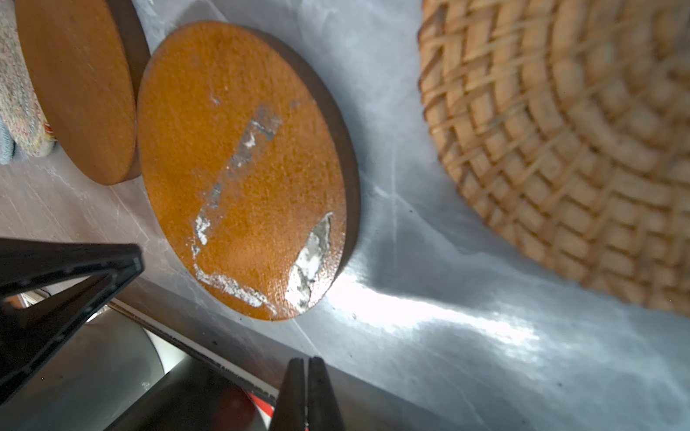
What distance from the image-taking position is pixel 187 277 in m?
0.165

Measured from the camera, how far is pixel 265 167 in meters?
0.096

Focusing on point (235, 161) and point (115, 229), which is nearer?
point (235, 161)

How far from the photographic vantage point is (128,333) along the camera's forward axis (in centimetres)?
20.7

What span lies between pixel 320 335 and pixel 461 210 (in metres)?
0.079

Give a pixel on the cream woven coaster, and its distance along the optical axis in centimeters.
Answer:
[5,74], 17.8 centimeters

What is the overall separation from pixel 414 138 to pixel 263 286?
0.078m

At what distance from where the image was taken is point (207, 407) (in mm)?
157

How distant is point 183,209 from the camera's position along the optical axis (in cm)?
12.4

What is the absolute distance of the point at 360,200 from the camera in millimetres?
99

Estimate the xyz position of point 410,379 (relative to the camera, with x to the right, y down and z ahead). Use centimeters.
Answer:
(2.3, 5.7, 11.5)

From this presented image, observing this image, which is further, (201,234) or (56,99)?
(56,99)

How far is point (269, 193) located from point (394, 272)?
0.162 feet

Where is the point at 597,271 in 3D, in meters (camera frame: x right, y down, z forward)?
(0.055, 0.012, 0.073)

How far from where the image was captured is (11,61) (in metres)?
0.167

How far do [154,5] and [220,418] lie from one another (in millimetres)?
189

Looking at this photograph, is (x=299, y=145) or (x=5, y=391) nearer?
(x=299, y=145)

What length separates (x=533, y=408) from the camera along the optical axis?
0.322ft
